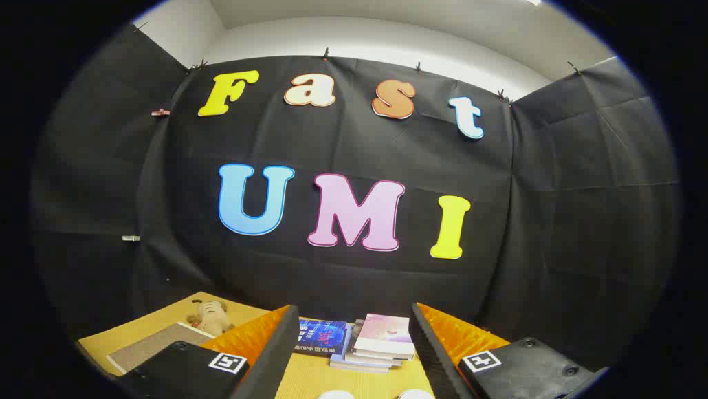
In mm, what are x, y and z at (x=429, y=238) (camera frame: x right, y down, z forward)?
(315, 181, 884)

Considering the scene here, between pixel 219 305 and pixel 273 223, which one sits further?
pixel 273 223

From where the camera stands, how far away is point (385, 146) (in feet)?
3.049

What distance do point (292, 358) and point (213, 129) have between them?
113.0 centimetres

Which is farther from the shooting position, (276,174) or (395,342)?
(276,174)

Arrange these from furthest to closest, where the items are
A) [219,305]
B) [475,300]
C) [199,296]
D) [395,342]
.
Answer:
[475,300] → [199,296] → [219,305] → [395,342]

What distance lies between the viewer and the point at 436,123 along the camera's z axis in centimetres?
97.1

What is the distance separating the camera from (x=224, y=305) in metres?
0.674

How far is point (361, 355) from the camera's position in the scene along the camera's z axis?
43.8 centimetres

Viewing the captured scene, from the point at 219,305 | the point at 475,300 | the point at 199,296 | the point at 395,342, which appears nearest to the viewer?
the point at 395,342

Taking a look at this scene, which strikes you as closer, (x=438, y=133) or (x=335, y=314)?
(x=335, y=314)

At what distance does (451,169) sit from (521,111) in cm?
72.6

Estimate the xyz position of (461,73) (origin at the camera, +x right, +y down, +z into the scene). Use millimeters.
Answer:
(661, -932, 1090)

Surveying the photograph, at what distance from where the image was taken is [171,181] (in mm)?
865

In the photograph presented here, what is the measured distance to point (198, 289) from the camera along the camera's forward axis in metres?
0.807

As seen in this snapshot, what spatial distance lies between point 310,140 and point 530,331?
1.425 metres

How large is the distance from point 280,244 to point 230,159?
48.6 cm

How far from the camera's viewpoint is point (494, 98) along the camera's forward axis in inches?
40.44

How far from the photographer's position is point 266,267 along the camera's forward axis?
82.9 centimetres

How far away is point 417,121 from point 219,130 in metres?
0.937

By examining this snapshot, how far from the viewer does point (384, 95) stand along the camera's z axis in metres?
0.977

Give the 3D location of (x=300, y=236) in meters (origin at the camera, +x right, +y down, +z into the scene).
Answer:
(-0.211, 0.162, 0.849)

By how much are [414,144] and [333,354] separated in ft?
3.120
